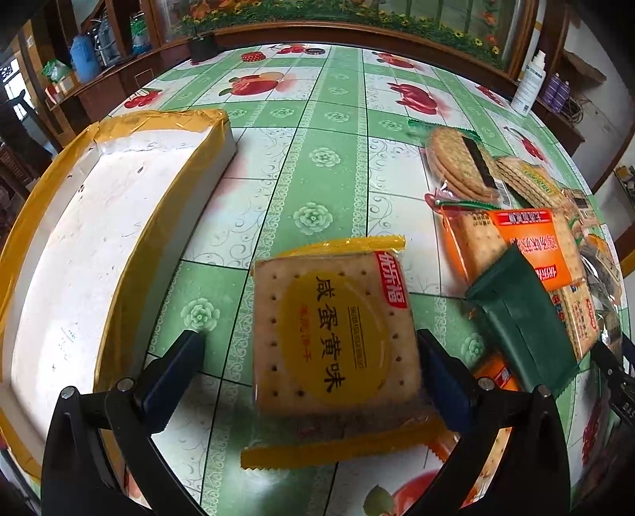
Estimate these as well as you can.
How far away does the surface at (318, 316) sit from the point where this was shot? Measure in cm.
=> Roughly 9.3 cm from the viewpoint.
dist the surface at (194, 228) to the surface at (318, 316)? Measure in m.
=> Estimated: 0.098 m.
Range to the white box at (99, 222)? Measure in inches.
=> The depth is 5.7 in.
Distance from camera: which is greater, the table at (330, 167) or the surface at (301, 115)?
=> That would be the surface at (301, 115).
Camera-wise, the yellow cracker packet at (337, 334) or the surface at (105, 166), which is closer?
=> Should be the yellow cracker packet at (337, 334).
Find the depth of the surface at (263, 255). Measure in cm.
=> About 13.2 cm.
